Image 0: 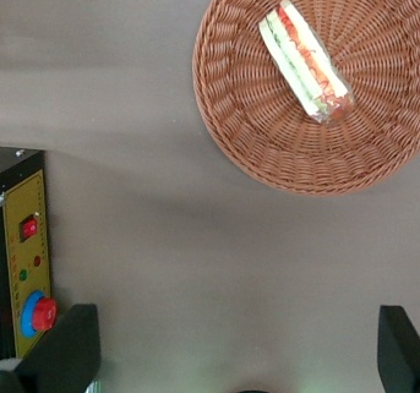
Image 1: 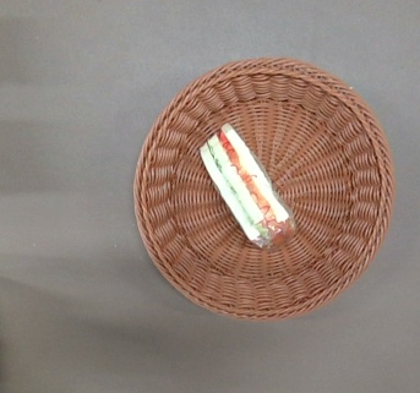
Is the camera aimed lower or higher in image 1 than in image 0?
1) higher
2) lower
1
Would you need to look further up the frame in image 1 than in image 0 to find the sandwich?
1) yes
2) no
2
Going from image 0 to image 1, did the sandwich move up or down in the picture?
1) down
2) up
1
